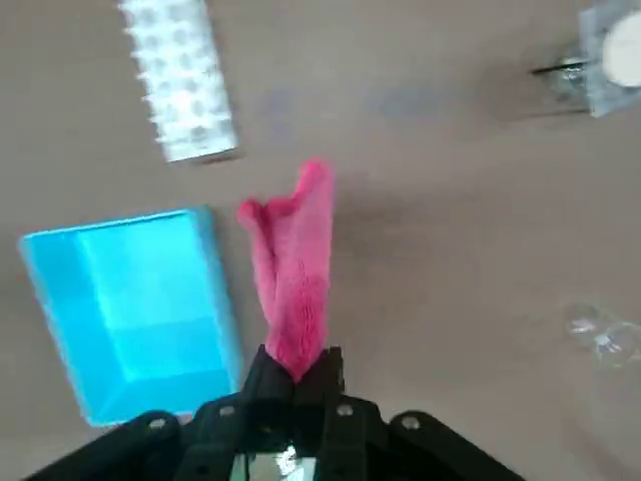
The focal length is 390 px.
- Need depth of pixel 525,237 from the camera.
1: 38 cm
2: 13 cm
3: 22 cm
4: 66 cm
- 4
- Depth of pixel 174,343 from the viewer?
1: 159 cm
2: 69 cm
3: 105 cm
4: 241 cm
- 2
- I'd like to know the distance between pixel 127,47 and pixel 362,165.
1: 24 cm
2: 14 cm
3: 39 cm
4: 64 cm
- 3
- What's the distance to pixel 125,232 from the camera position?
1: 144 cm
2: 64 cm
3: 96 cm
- 2
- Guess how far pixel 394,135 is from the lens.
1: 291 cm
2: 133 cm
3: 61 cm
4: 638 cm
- 3
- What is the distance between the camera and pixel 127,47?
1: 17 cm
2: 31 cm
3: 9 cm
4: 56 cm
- 4
